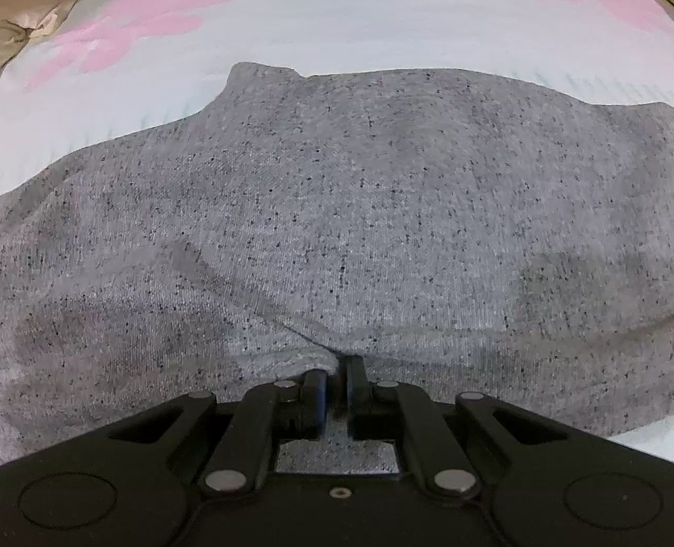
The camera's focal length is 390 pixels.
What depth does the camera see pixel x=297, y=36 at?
30.5 centimetres
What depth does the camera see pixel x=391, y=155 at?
20.7 centimetres
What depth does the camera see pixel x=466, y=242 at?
18.5 centimetres
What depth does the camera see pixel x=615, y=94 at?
24.2 centimetres
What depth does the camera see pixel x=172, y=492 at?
5.4 centimetres
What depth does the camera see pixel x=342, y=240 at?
18.8 centimetres
